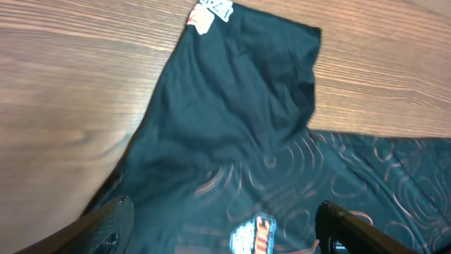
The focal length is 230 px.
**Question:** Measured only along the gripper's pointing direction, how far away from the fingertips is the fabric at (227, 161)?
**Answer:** Roughly 150 mm ahead of the tips.

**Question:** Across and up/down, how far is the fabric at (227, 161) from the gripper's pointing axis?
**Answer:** Shift 2 mm to the right and 79 mm down.

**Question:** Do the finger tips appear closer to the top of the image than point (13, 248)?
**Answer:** Yes.

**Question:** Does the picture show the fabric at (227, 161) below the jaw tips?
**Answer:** No.

